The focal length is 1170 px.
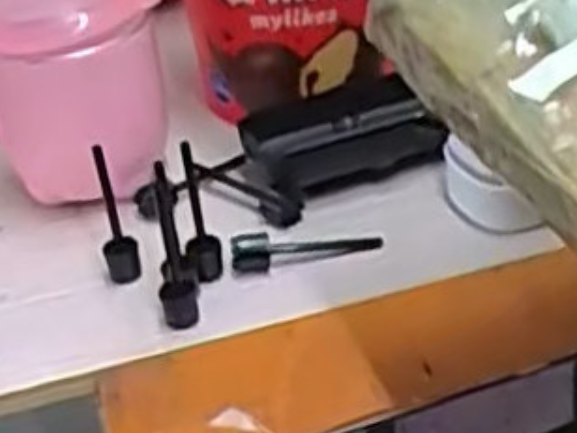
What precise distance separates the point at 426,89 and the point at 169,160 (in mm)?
241

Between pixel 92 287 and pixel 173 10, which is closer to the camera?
pixel 92 287

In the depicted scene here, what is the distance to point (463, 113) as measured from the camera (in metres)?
0.30

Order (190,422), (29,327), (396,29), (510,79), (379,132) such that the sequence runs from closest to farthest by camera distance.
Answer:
(510,79) → (396,29) → (190,422) → (29,327) → (379,132)

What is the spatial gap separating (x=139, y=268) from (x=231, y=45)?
0.413ft

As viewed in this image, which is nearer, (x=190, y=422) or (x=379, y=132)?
(x=190, y=422)

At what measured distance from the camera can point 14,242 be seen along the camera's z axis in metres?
0.53

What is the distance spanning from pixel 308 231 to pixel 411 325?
86 mm

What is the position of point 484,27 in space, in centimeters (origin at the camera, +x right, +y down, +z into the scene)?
(5.4, -5.2, 32.0)

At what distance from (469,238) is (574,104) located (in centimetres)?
22.1

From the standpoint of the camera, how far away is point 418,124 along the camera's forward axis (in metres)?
0.56

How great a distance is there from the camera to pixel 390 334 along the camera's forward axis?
0.44m

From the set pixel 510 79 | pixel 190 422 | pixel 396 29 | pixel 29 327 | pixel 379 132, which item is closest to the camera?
pixel 510 79

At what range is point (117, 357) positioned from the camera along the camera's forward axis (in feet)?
1.49

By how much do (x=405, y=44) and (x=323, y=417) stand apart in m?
0.13

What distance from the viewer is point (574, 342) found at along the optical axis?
41.1cm

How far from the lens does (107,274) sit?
0.49 m

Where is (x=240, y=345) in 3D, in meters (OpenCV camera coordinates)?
(-0.019, 0.050, 0.452)

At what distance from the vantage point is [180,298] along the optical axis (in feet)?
1.50

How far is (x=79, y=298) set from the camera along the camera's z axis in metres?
0.49

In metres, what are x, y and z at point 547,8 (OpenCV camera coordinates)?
(0.068, -0.055, 0.308)

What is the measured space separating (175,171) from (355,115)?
90mm

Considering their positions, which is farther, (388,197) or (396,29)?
(388,197)
